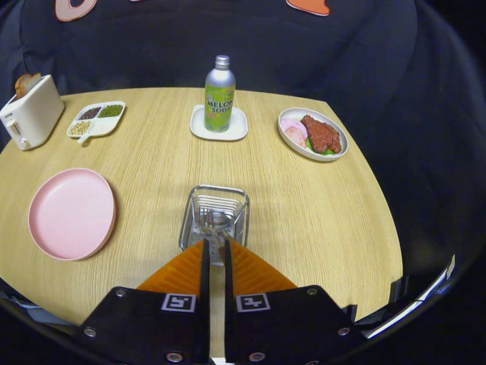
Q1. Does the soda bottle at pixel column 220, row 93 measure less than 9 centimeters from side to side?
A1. Yes.

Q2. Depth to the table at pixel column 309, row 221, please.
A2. 12.1 inches.

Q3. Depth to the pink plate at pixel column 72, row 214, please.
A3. 10.9 inches.

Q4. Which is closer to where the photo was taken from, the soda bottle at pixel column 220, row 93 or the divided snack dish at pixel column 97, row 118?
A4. The soda bottle.

